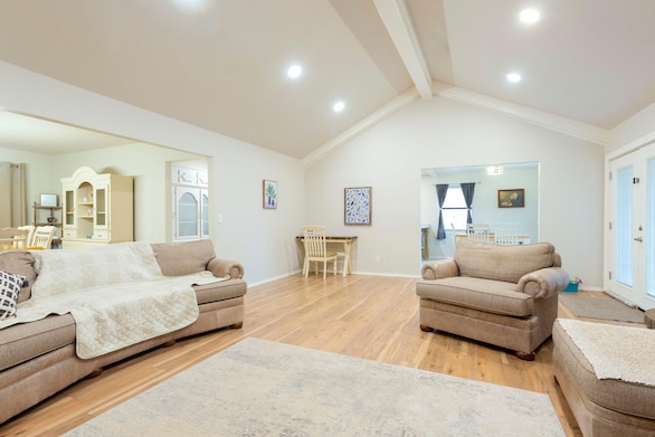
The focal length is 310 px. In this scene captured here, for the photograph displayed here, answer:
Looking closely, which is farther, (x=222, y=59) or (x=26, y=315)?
(x=222, y=59)

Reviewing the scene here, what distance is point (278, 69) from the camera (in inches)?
152

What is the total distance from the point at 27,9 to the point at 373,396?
353cm

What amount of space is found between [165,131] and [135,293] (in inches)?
84.9

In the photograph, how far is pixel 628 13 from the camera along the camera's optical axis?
2.43 meters

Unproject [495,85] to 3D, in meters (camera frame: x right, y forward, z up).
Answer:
(2.50, 4.69, 1.98)

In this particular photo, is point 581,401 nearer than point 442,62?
Yes

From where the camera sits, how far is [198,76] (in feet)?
11.3

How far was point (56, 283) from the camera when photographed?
99.1 inches

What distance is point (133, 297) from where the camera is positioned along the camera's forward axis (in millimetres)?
2436

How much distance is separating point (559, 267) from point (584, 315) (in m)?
1.04

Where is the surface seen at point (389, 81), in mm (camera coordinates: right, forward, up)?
(1036, 5260, 2301)

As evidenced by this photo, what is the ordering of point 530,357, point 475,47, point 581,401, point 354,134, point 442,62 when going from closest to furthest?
1. point 581,401
2. point 530,357
3. point 475,47
4. point 442,62
5. point 354,134

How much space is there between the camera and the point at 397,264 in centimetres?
596

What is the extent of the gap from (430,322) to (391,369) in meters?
0.89

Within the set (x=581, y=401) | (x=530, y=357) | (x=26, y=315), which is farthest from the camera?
(x=530, y=357)

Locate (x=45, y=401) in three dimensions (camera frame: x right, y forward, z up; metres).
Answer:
(-1.75, 1.87, -1.13)

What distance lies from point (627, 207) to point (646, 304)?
131 cm

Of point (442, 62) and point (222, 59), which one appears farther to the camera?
point (442, 62)

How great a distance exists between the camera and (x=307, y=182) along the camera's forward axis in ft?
22.4

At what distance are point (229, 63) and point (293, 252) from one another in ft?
12.7

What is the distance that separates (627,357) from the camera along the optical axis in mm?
1464

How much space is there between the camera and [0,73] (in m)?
2.45
